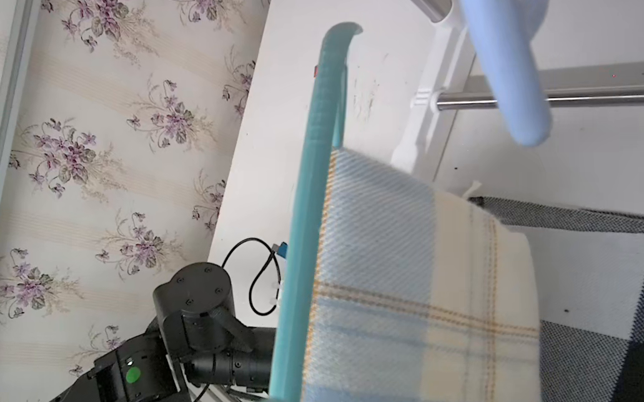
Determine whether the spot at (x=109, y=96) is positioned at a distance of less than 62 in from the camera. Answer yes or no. Yes
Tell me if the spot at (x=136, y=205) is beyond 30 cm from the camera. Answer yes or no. Yes
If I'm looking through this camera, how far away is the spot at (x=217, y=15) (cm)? 80.9 cm
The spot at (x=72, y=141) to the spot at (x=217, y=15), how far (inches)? 13.8 in
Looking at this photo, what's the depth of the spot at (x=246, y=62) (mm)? 863 mm
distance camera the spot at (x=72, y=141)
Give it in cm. 63.9 cm
